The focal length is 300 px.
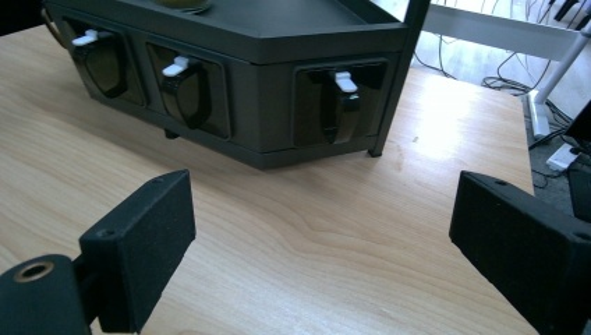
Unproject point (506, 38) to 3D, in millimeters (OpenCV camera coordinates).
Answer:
(1116, -684, 1591)

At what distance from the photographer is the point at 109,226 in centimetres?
6.5

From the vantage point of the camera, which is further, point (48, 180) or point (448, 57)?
point (448, 57)

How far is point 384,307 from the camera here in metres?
0.199

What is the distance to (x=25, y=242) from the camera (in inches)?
8.64

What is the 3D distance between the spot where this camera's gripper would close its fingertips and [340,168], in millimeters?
187

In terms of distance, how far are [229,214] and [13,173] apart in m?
0.200

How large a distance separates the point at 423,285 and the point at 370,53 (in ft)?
0.562

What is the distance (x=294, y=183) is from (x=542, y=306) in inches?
8.64

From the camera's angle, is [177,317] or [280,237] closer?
[177,317]

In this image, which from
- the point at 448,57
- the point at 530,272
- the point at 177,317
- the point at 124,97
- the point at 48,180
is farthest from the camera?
the point at 448,57

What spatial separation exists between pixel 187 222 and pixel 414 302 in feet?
0.569

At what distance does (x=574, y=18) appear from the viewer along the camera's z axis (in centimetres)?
277.3

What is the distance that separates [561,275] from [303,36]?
18.3 cm

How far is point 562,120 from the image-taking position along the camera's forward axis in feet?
5.151

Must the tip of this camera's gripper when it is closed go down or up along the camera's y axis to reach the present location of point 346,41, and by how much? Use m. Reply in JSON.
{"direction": "up", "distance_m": 0.095}

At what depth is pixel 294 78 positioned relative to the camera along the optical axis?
0.711ft

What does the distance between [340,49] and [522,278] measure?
0.600 ft

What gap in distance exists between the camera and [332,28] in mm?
209

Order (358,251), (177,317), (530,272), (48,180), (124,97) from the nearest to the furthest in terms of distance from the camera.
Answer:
(530,272)
(177,317)
(358,251)
(48,180)
(124,97)

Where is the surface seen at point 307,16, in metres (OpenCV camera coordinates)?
(0.011, -0.142, 0.282)

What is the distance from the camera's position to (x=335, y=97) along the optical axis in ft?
0.765

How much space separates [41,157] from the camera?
11.24 inches

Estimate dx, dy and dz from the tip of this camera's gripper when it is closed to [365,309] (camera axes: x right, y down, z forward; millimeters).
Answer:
(37, 85, 85)

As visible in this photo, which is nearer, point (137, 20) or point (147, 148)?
point (137, 20)

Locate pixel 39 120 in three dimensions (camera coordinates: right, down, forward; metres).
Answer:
(-0.276, -0.051, 0.325)

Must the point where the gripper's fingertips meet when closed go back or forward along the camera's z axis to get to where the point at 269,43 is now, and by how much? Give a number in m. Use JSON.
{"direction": "forward", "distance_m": 0.084}
